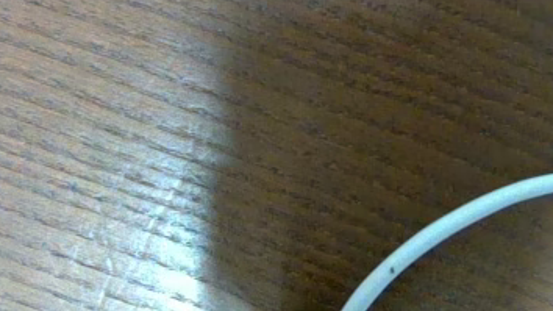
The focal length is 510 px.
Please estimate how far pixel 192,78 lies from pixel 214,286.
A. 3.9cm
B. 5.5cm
A.
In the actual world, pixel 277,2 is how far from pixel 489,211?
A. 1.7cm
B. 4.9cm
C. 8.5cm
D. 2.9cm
B.
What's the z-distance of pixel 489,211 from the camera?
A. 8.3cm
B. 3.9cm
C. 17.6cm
A.
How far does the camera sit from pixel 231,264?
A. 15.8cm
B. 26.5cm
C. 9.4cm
C.
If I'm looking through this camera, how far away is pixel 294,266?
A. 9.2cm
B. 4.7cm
A.
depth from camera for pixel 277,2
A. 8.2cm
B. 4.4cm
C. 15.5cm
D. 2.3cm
A.
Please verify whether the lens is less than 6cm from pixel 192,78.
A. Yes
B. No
B.
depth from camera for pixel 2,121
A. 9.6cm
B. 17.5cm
A.
